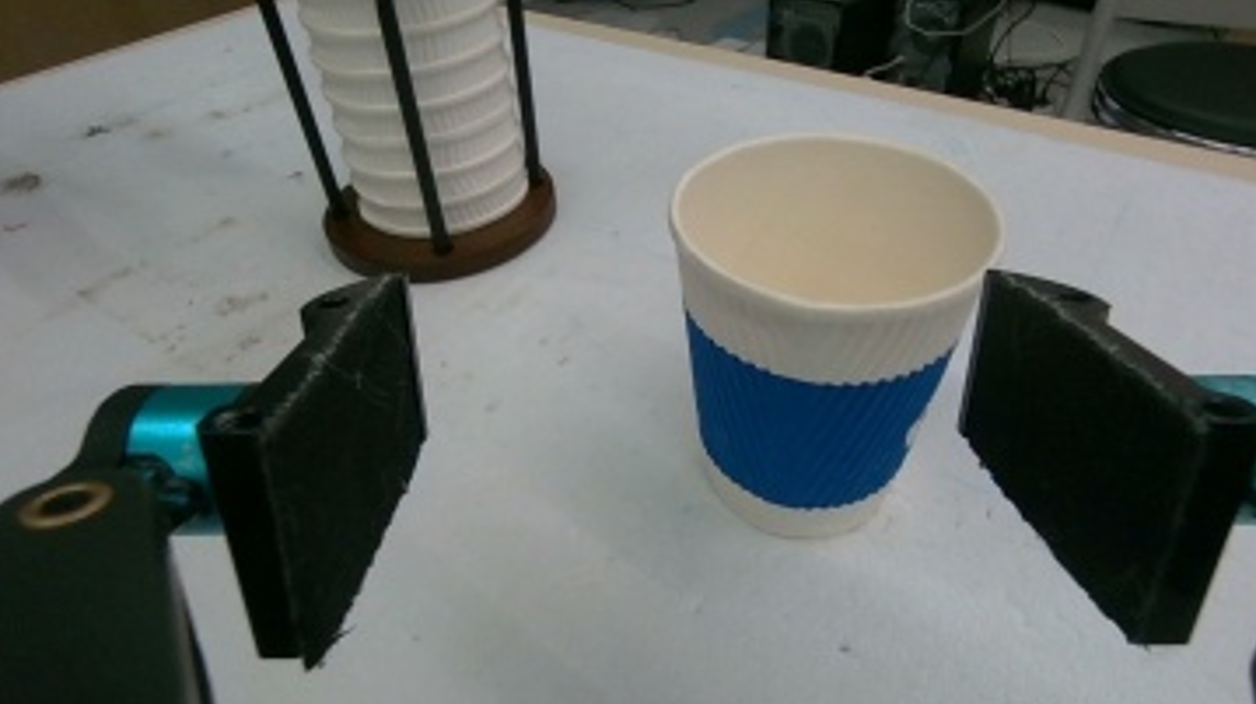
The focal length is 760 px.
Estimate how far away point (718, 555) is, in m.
0.214
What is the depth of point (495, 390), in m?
0.270
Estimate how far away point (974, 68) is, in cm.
169.6
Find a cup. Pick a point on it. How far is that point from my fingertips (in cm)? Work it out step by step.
Where the fingertips would meet: pixel (692, 404), depth ~ 11.2 cm
Cup: pixel (837, 229), depth ~ 21.7 cm
Ahead = object depth - fingertip depth = 21.7 - 11.2 = 10.5 cm
Right of the fingertips ~ 5.0 cm
Down from the fingertips ~ -4.4 cm
Distance = sqrt(ahead**2 + right**2 + down**2) = sqrt(10.5**2 + 5.0**2 + (-4.4)**2) = 12.4 cm
